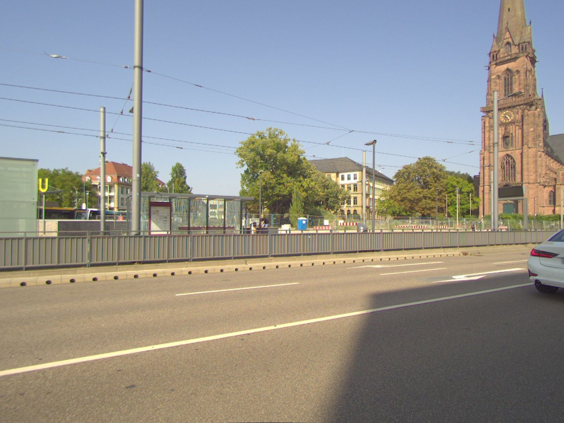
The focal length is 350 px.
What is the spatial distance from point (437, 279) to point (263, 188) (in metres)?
62.8

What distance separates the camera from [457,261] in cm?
1318

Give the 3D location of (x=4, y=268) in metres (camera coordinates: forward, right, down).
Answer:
(8.47, -6.96, 1.37)

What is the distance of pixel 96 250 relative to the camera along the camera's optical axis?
9374 mm

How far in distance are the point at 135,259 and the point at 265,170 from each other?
5987cm

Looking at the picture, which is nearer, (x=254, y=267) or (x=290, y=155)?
(x=254, y=267)

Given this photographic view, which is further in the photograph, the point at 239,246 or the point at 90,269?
the point at 239,246

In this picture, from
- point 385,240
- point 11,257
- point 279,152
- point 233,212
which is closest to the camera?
point 11,257

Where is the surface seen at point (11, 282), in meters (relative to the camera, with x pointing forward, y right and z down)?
(7.84, -6.28, 1.58)

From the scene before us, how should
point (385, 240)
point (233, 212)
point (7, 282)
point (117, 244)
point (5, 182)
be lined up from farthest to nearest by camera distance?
point (233, 212)
point (5, 182)
point (385, 240)
point (117, 244)
point (7, 282)

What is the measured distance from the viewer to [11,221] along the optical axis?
672 inches

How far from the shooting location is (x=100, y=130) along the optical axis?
18768 mm

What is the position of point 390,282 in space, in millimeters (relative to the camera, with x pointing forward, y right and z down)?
(8317, 2567, 1618)

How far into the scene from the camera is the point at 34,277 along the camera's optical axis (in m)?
8.12

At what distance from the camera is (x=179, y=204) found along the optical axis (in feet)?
70.1

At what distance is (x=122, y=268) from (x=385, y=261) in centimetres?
921

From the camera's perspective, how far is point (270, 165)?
7736cm

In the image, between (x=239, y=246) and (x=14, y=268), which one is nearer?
(x=14, y=268)

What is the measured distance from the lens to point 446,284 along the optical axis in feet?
26.4

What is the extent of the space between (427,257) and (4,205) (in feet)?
66.2

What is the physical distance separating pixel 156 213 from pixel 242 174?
2167 inches

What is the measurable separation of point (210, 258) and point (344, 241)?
5.81m

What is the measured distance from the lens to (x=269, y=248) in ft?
40.3
